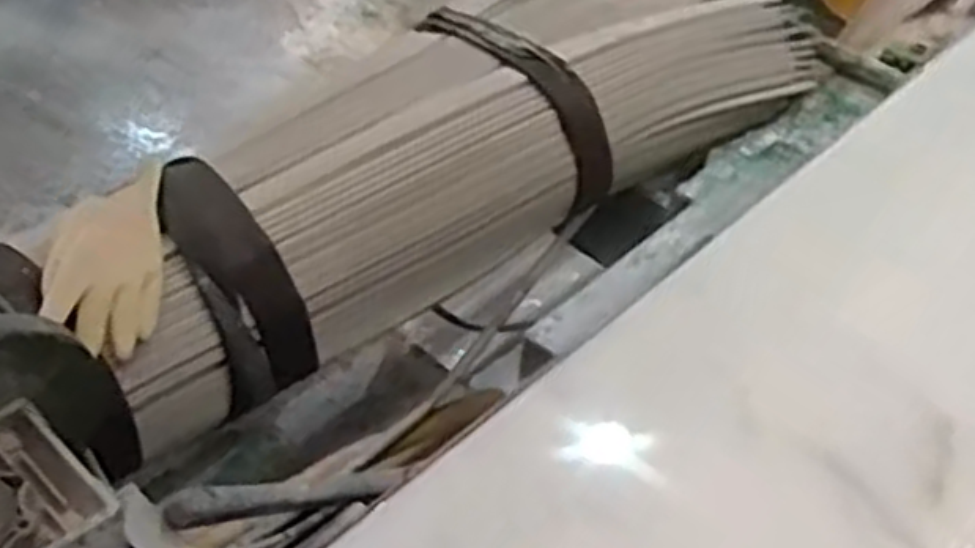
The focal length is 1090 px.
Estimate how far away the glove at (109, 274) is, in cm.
101.6
